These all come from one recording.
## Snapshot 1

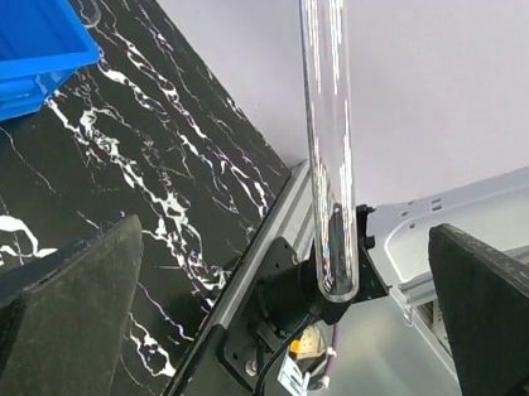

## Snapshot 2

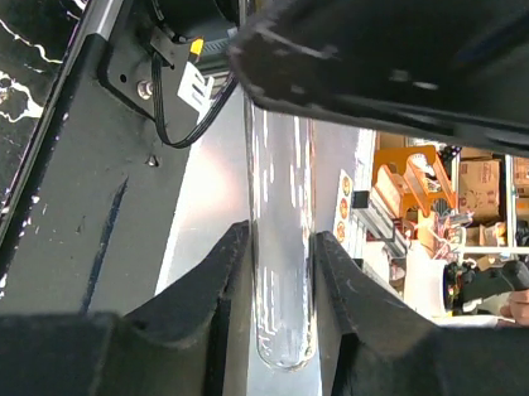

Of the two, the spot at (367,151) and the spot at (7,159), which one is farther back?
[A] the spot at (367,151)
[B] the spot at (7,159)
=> A
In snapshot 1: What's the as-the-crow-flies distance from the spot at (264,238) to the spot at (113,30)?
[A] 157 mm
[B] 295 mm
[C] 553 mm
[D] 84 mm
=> B
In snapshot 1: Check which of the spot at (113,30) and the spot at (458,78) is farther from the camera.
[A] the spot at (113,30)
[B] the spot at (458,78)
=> B
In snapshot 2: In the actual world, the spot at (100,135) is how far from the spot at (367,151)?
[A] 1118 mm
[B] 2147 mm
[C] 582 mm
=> C
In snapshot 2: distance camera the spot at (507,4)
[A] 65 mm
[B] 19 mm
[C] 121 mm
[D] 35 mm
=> A
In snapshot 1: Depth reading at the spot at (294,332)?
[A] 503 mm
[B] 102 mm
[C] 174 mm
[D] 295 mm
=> A
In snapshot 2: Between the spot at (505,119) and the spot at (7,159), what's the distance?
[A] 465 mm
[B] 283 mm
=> B
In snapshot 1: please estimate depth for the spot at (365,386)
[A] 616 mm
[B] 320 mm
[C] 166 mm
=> A
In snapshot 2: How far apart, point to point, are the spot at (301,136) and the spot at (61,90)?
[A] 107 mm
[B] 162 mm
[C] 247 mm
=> C
